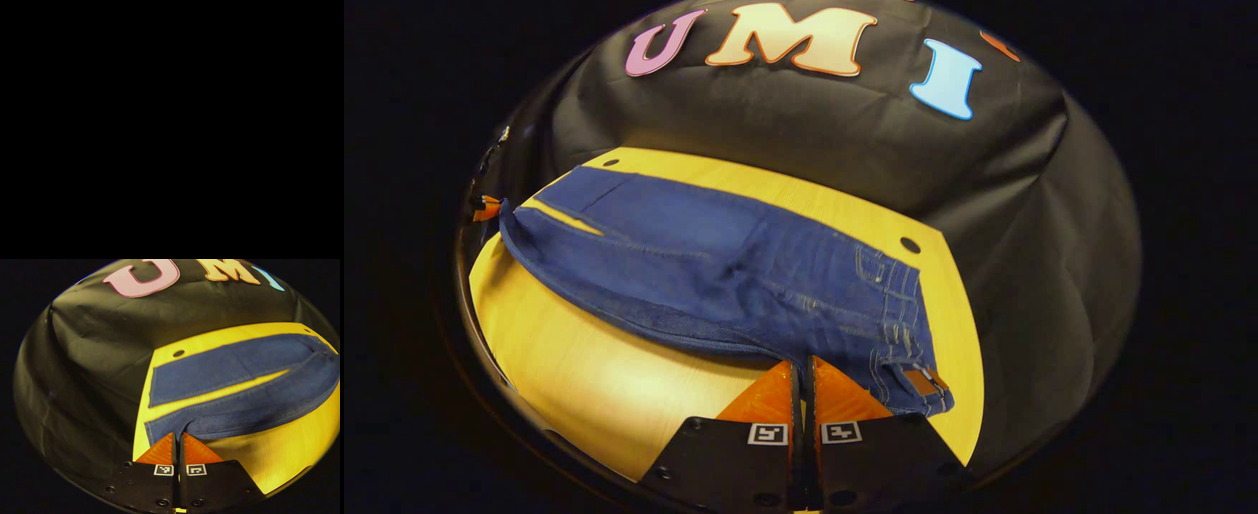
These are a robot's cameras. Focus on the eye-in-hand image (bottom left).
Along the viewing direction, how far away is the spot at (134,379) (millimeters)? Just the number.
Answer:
670
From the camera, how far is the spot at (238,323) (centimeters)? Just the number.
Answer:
41
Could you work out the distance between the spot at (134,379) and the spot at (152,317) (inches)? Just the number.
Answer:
16
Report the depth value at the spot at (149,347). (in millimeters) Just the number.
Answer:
551
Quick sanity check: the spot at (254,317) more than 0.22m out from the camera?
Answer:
yes
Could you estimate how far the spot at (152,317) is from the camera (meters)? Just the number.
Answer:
0.42
